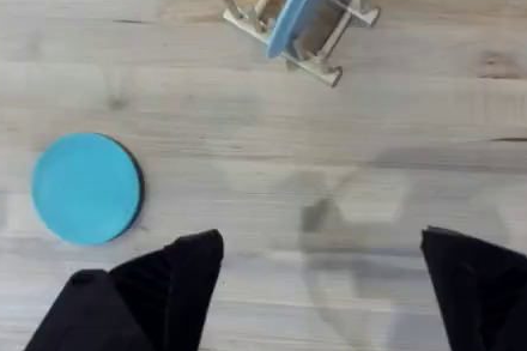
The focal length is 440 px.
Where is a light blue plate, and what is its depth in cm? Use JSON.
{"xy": [86, 180], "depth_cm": 45.2}
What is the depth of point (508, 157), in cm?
42.8
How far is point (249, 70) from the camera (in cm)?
44.0
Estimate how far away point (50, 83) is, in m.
0.454
